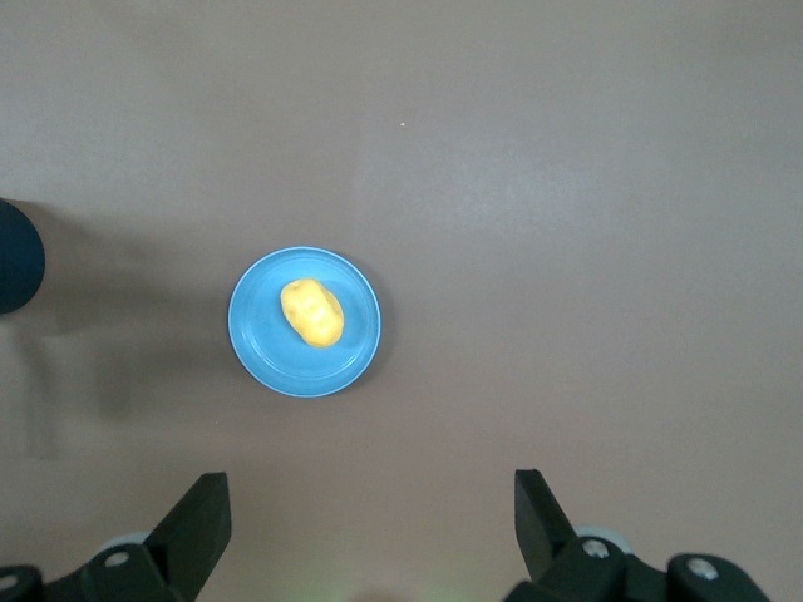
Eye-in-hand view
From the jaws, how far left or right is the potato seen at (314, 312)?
Left by 96 mm
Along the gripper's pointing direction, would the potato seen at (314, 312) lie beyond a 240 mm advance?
Yes
